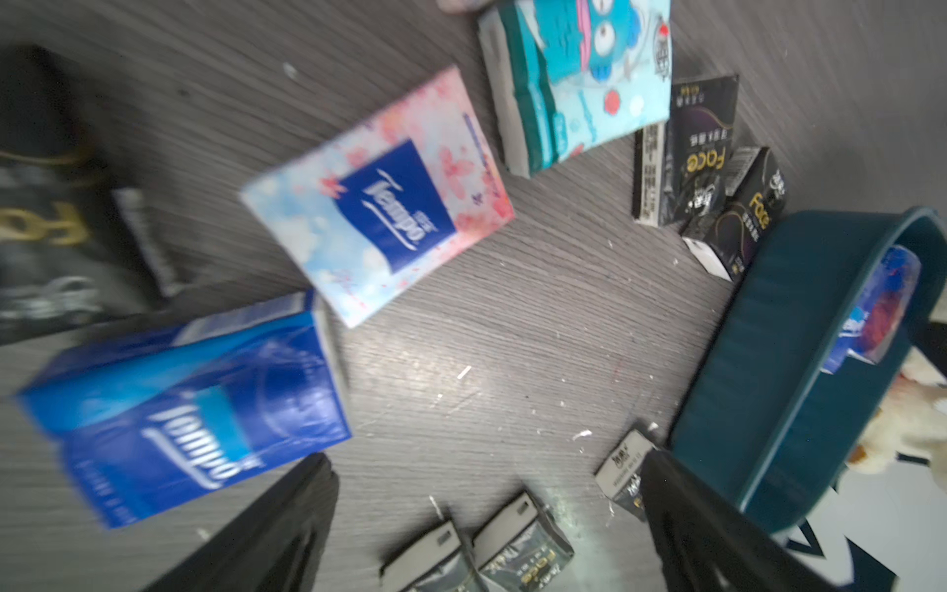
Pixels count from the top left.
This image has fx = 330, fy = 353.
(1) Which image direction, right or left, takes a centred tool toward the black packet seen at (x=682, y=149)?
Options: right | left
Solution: right
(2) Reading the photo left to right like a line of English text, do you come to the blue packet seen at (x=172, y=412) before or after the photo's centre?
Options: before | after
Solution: before
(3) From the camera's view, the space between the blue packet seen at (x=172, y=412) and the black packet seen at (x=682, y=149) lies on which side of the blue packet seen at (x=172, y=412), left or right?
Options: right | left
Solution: right
